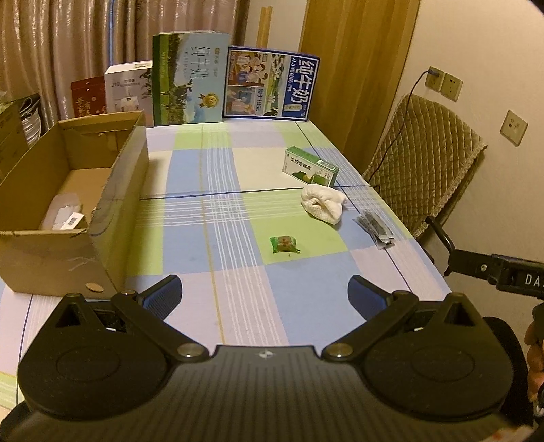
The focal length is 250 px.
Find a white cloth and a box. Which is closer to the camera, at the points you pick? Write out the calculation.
White cloth: at (322, 201), depth ≈ 43.9 cm
Box: at (305, 166), depth ≈ 52.0 cm
Depths: 43.9 < 52.0
Closer to the camera: white cloth
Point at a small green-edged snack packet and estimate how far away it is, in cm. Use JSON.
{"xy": [280, 243], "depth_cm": 39.9}
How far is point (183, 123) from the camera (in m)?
0.69
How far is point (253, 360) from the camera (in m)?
0.06
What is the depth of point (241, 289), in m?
0.33
